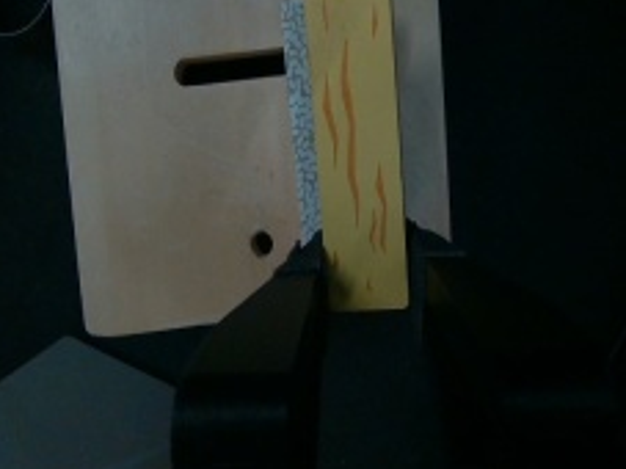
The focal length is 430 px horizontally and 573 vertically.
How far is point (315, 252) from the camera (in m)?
0.123
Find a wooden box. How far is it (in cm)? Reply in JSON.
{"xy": [172, 95], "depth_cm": 16.5}
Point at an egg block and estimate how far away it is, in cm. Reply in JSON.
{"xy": [357, 108], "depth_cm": 11.9}
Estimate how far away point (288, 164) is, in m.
0.167
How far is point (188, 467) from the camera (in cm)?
7.2
